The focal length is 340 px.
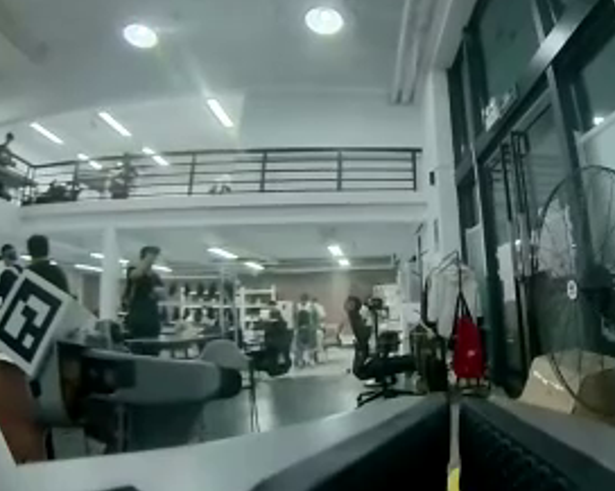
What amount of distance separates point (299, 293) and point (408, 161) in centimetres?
278.3

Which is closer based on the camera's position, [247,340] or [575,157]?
[575,157]

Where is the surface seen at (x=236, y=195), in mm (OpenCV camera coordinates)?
(-1156, -781, 5879)

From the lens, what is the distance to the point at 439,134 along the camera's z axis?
4.57 meters

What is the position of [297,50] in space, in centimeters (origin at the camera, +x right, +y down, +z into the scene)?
(-34.0, -302.0, 523.7)

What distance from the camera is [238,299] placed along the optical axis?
603.8cm

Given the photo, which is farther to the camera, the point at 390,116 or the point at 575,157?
the point at 390,116

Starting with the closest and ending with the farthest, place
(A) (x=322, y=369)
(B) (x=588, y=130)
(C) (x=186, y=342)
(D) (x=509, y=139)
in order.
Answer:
(B) (x=588, y=130), (D) (x=509, y=139), (C) (x=186, y=342), (A) (x=322, y=369)

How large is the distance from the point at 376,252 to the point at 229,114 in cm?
351.0

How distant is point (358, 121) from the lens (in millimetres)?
5718

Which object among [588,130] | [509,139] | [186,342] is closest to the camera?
[588,130]

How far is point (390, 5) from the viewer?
13.834 ft

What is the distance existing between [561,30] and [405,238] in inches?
167.15

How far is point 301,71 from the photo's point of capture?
5675 millimetres

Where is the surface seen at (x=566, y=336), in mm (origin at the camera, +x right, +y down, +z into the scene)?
(1676, 668, 1837)

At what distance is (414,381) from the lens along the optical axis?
3.74 m

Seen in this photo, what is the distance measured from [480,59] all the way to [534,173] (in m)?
2.29

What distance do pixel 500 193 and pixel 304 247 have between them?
365.5 centimetres

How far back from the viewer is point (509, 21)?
8.649ft

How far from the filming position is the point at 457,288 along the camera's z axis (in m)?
3.30

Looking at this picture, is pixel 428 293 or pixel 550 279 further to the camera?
pixel 428 293

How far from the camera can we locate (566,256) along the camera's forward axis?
5.937 feet

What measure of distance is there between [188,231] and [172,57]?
9.163ft
